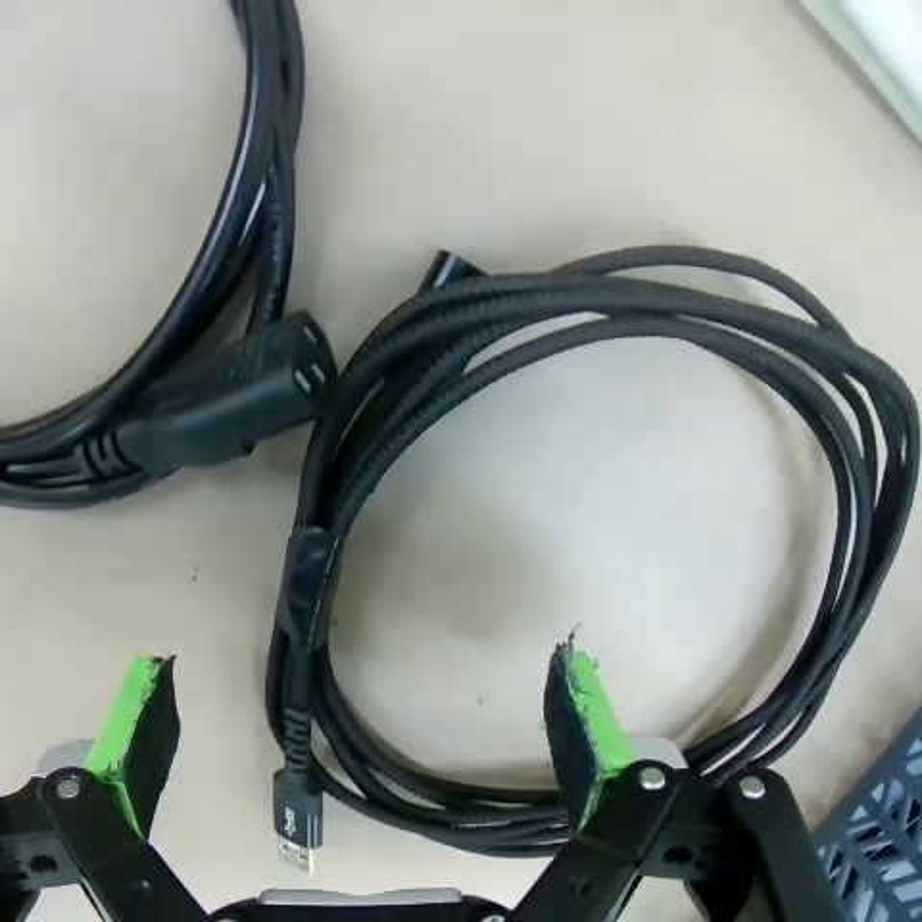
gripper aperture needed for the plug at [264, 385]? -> I'd put it at 2.0 cm.
